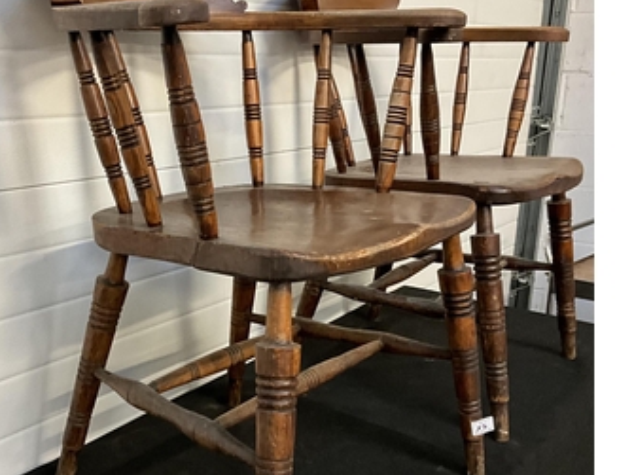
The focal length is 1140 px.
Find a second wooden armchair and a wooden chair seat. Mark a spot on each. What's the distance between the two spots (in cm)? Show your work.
Second wooden armchair: pixel (233, 235), depth ≈ 130.7 cm
Wooden chair seat: pixel (290, 231), depth ≈ 132.8 cm
Difference in the image plane ≈ 6.6 cm
Depth difference = 132.8 − 130.7 = 2.1 cm
Distance = √(difference in the image plane² + depth difference²) = √(6.6² + 2.1²) = 6.9 cm
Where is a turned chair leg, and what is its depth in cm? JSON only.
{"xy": [273, 464], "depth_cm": 121.0}
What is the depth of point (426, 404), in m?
1.78
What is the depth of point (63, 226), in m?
1.56
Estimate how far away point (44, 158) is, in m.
1.52
